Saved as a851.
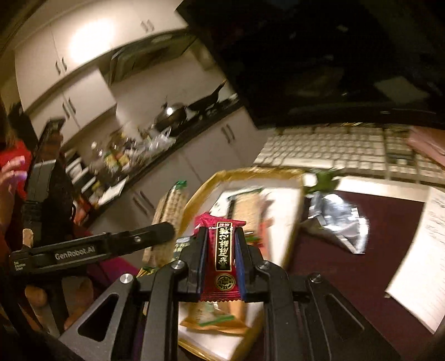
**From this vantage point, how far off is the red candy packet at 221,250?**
The depth is 10.5 cm.

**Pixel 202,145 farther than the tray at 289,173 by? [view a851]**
Depth difference is 82.2 cm.

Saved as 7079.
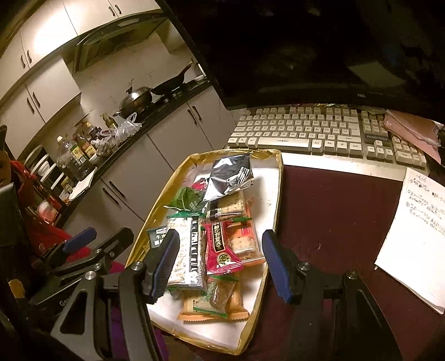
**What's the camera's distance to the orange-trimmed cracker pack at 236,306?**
That's 14.7 cm.

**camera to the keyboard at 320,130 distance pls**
I'd estimate 26.3 cm.

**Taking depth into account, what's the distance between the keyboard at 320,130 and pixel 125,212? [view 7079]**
Estimated: 99.4 cm.

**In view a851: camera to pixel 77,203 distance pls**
The camera is 69.8 cm from pixel 77,203.

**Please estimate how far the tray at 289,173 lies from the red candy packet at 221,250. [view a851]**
Estimated: 20.7 cm.

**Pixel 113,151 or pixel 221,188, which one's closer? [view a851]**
It's pixel 221,188.

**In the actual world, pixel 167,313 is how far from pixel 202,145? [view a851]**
Roughly 109.4 cm.

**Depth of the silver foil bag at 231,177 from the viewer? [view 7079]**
About 21.2 cm from the camera.

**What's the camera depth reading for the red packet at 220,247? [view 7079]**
It's about 15.5 cm away.

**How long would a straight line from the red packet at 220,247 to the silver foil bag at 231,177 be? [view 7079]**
Roughly 9.0 cm.

